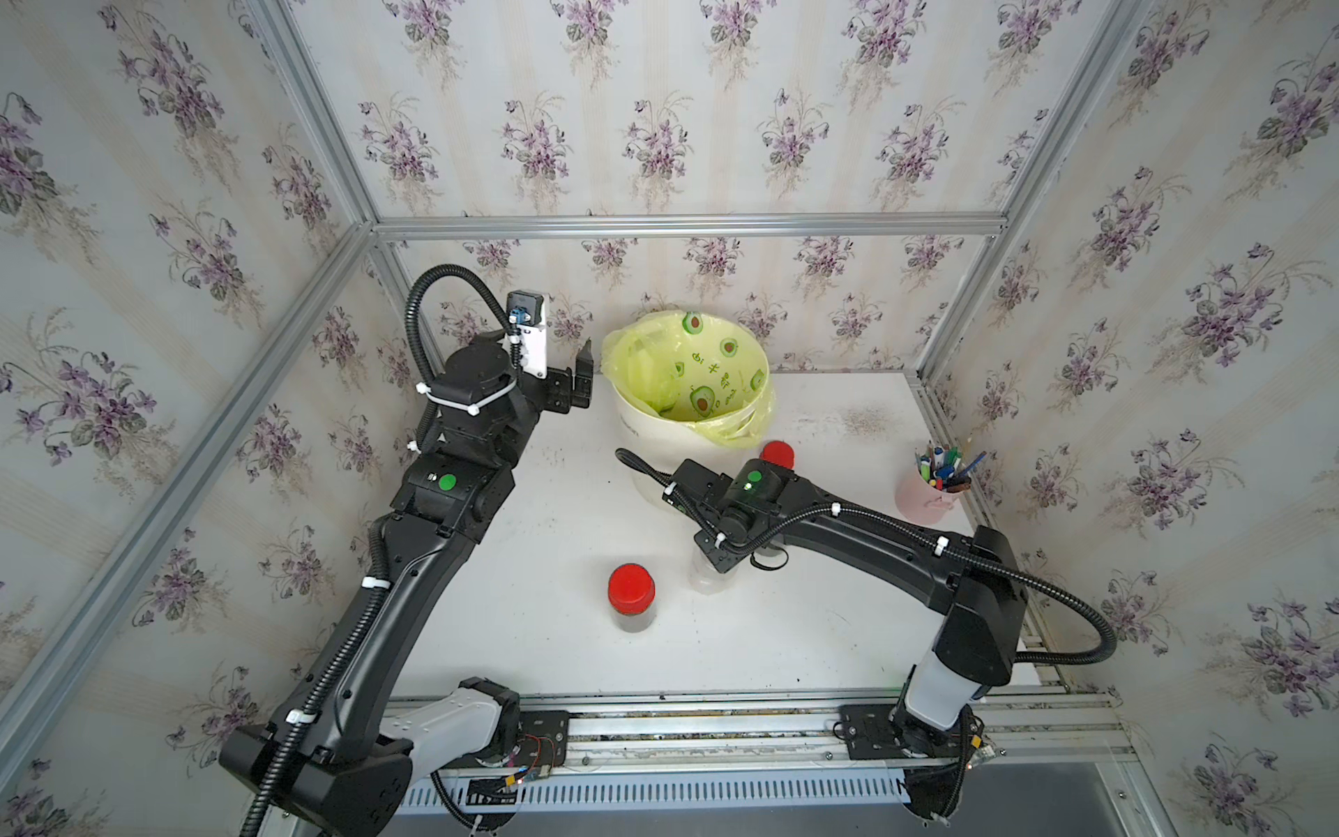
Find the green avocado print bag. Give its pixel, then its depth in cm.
(710, 374), 95.7 cm
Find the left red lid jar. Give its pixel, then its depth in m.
(632, 588), 0.772 m
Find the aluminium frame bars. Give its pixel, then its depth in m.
(127, 586), 0.503 m
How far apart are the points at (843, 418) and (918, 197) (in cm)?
46.6
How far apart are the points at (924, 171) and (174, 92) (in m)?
1.093
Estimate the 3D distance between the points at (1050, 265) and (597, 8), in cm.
85.9
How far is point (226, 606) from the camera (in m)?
0.664
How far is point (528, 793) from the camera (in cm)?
70.6
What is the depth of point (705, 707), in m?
0.786
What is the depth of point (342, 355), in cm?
90.3
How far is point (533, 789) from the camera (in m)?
0.709
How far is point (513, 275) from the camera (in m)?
1.070
